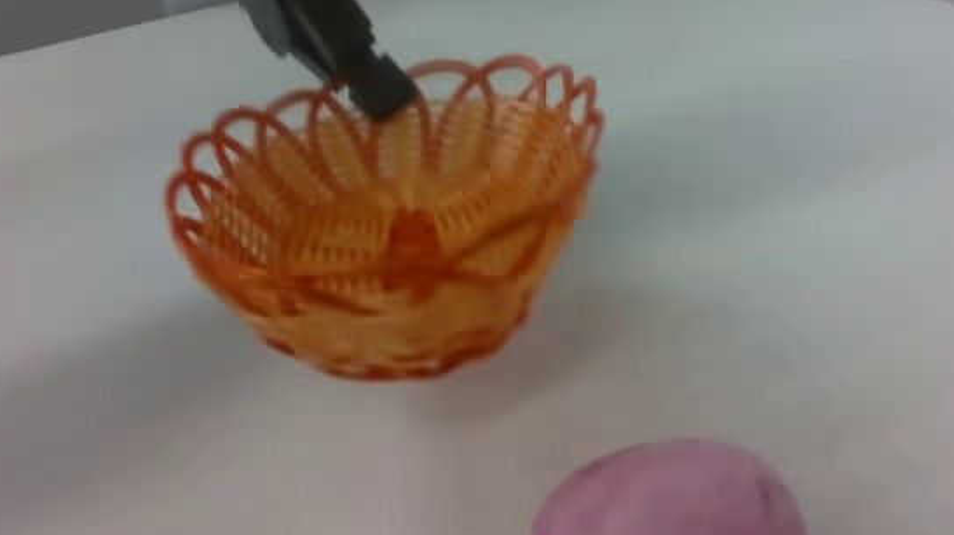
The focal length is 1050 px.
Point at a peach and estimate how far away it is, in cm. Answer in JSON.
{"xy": [675, 532], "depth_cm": 21.5}
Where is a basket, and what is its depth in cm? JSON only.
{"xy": [391, 227], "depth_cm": 39.1}
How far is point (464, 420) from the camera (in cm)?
33.2
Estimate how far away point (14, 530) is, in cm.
31.7
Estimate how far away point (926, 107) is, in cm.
48.2
